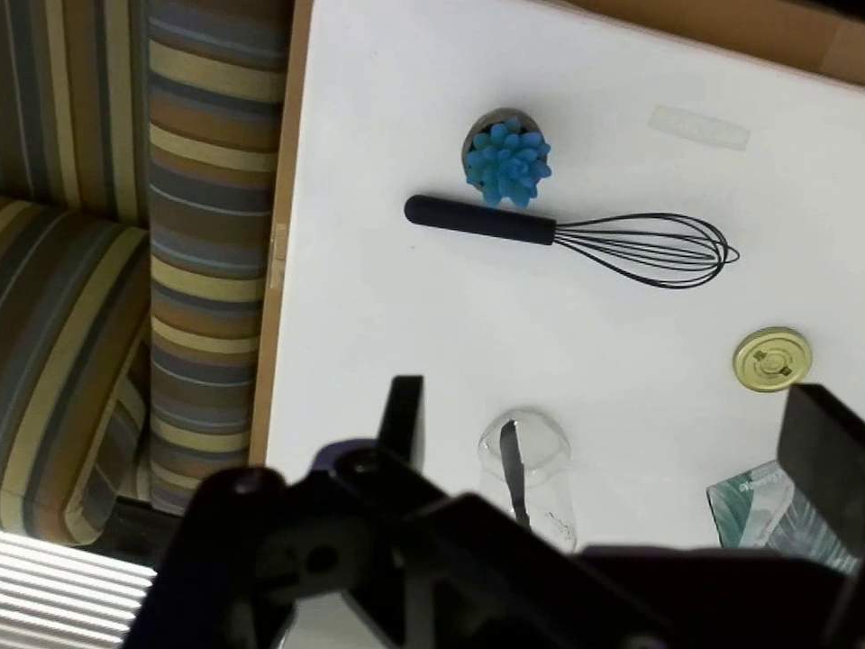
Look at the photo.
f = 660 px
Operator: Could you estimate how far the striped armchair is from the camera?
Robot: That's 75.2 cm.
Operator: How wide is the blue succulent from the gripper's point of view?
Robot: Around 5.4 cm, I'd say.
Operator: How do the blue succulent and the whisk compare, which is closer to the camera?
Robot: The blue succulent is nearer.
